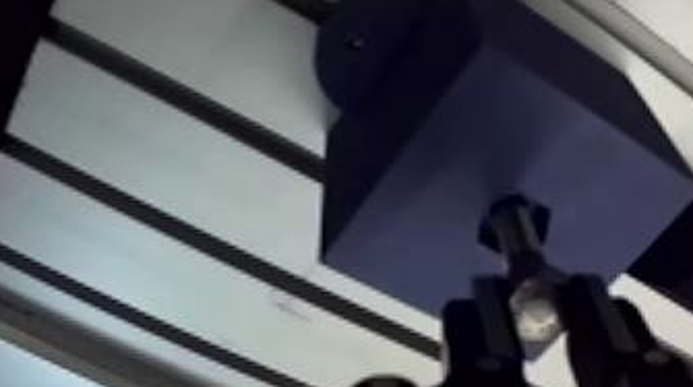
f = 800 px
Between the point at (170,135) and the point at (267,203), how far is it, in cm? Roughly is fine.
approx. 4 centimeters
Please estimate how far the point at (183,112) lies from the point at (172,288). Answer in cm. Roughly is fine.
approx. 8 centimeters
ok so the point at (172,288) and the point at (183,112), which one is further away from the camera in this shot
the point at (172,288)
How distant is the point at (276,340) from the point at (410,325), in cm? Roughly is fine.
approx. 6 centimeters
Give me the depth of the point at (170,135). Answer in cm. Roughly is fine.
approx. 27 centimeters
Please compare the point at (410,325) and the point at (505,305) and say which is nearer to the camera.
the point at (505,305)
